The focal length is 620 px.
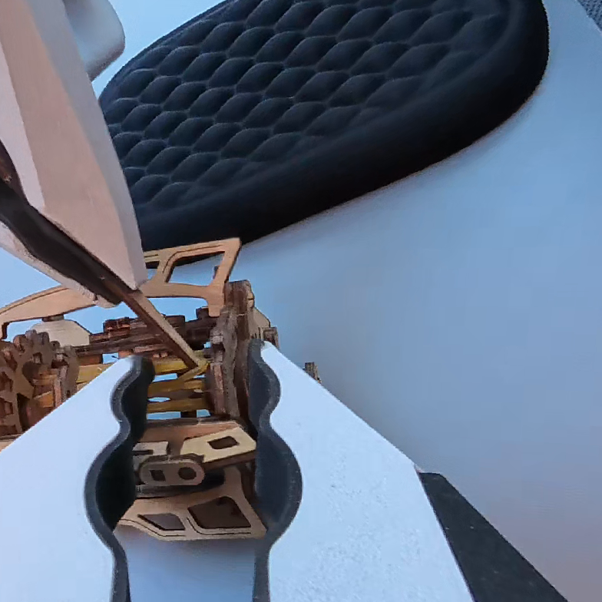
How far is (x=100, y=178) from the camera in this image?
12.4 cm

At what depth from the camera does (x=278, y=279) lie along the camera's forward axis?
0.773 ft

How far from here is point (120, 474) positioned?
0.318ft

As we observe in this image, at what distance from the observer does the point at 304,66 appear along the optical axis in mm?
266

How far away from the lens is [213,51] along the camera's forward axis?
0.952 ft

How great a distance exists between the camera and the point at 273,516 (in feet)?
0.34

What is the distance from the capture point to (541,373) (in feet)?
0.62

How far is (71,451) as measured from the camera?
92mm

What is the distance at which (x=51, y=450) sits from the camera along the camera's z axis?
9.3 cm
